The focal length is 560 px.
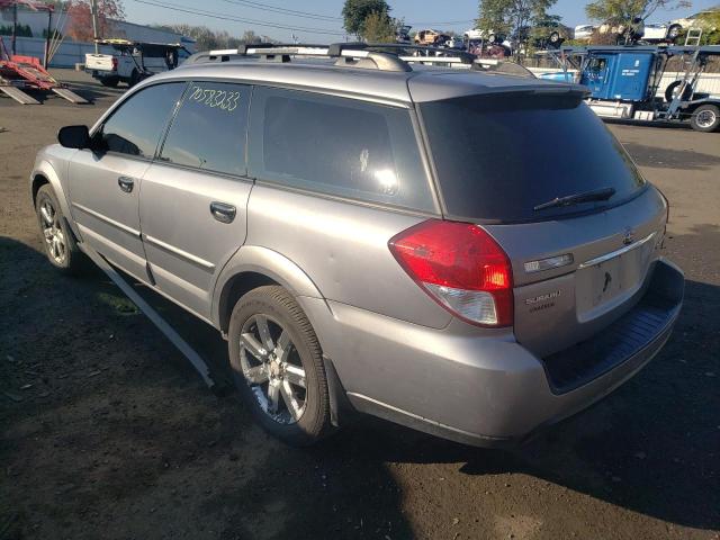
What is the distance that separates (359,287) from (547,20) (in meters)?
48.0

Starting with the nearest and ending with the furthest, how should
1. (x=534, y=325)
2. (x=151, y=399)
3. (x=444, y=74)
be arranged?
(x=534, y=325)
(x=444, y=74)
(x=151, y=399)

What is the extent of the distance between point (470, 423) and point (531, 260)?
2.15 ft

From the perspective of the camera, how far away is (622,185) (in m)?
2.79

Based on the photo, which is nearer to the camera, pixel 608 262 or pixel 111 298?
pixel 608 262

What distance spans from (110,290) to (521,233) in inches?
143

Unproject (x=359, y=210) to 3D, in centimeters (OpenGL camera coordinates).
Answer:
(0, 25, -235)

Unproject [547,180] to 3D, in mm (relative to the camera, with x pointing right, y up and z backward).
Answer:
(791, 378, -2373)

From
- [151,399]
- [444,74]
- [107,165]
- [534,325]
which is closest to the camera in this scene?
[534,325]

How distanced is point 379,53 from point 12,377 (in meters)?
2.80

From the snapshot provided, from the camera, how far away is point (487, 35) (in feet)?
143

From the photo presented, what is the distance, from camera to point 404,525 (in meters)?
2.40

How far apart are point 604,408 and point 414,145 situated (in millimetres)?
2066

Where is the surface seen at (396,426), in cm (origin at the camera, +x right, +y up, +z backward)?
(20, -85, -304)

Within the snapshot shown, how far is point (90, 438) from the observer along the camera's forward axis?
9.37ft

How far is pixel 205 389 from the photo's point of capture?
334 cm

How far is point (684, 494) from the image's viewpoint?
2627mm

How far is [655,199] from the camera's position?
2.98 m

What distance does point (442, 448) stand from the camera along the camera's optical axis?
115 inches

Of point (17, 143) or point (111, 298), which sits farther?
point (17, 143)

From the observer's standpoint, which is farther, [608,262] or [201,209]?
[201,209]

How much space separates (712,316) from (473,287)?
3388mm

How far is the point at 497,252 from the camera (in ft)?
6.75
